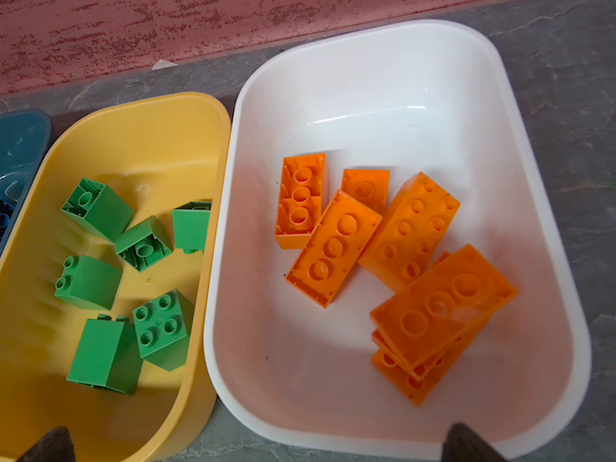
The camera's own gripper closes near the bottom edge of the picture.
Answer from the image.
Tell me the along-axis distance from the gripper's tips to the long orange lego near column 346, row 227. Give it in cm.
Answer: Approximately 15.2 cm.
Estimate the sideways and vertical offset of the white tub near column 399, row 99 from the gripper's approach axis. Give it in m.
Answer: The in-plane displacement from the gripper axis to the white tub near column 399, row 99 amounts to 0.116 m right and 0.044 m up.
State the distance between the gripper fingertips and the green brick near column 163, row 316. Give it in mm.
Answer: The green brick near column 163, row 316 is 150 mm away.
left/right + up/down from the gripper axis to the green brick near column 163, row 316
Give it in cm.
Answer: Move the gripper 5.2 cm left and 6.0 cm down.
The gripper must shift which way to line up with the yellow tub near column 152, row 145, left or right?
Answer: Left, that's it.
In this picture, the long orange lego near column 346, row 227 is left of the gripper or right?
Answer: Right for the long orange lego near column 346, row 227.
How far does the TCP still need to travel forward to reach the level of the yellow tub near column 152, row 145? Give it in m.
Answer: 0.272 m.
